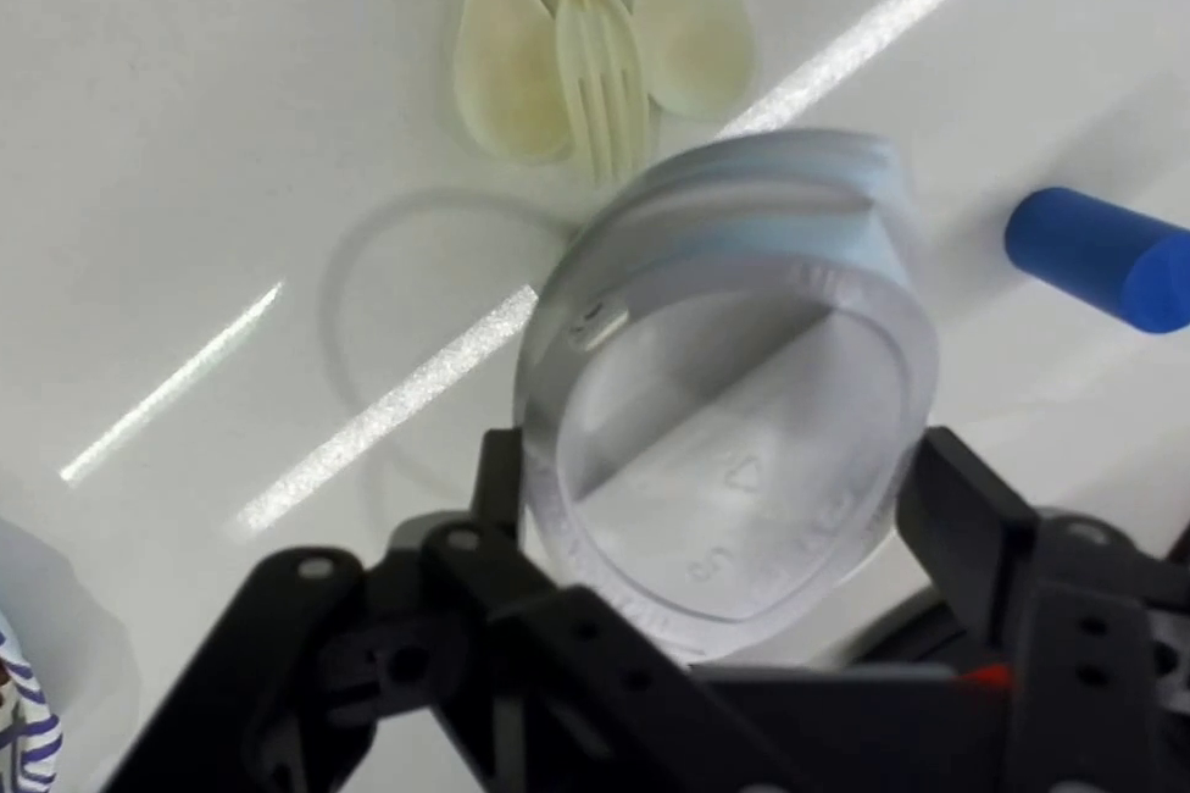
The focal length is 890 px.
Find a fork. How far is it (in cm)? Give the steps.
Location: (600, 77)
Edges: (556, 53), (634, 39)
Span in the image = √((634 − 556)² + (53 − 39)²) = 79 px
Real span ≈ 2.2 cm
Depth = focal length × real span / span in the image = 890 × 2.2 / 79 = 24.8 cm
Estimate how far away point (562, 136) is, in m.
0.265
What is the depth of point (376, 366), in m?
0.298
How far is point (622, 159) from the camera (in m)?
0.272
